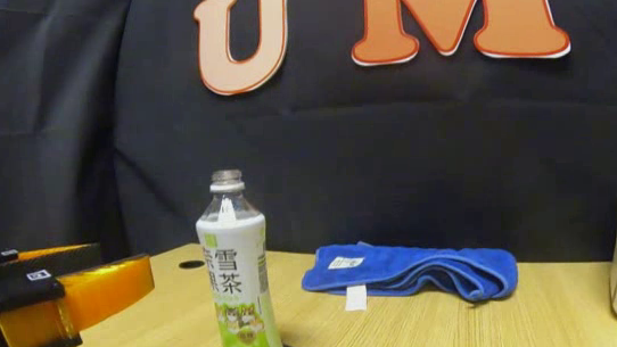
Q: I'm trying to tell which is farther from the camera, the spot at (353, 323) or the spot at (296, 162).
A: the spot at (296, 162)
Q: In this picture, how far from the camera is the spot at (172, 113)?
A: 89.7 cm
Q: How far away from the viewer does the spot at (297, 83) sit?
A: 69.5 cm
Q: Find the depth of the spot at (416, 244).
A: 63.3 cm
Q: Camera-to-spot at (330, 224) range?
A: 71.4 cm
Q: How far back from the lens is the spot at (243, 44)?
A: 75.8 cm
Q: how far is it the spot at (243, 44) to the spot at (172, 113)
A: 28.5 cm
